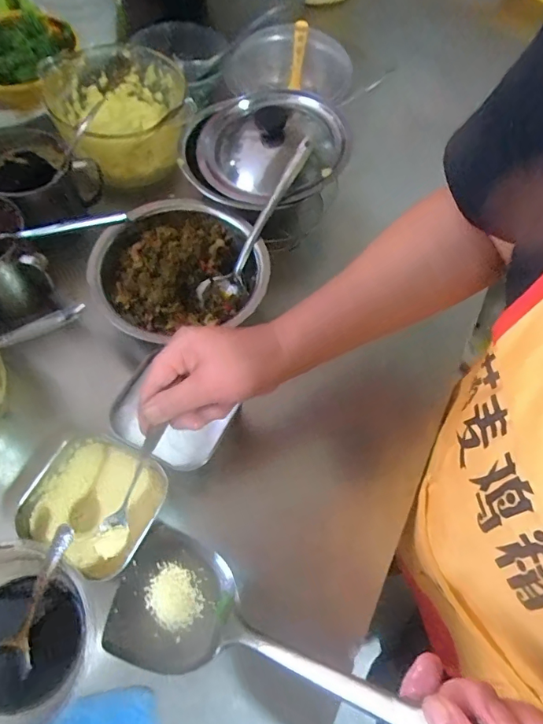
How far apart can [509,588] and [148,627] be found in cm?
25.9

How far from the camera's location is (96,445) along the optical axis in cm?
45.5

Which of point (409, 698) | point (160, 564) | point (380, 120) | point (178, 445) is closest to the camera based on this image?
point (409, 698)

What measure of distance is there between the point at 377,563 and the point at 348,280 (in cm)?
60.9

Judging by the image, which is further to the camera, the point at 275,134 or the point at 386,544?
the point at 386,544

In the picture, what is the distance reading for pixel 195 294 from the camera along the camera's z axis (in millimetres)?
519

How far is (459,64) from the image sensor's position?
1209 millimetres

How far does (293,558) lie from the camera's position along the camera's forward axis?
800mm

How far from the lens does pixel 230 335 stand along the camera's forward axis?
1.193 feet

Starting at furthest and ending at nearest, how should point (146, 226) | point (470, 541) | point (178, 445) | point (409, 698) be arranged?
point (146, 226)
point (178, 445)
point (470, 541)
point (409, 698)

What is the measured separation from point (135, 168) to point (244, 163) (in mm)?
136

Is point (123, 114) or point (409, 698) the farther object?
point (123, 114)

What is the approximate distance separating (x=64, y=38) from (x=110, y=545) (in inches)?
28.64

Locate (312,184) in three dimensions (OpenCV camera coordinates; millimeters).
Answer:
(50, -215, 559)

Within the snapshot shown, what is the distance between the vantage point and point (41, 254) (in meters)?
0.476

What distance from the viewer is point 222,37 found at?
0.776 metres

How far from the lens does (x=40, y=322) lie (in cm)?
37.3

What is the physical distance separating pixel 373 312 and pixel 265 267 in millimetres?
161

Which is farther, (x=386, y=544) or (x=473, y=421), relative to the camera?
(x=386, y=544)

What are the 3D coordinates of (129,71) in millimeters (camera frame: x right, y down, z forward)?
(-190, -389, 613)

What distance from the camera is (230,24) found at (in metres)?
0.791

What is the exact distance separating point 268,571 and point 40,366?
0.497 meters

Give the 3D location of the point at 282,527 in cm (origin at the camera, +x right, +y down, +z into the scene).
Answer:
(1.9, 28.7, 81.4)
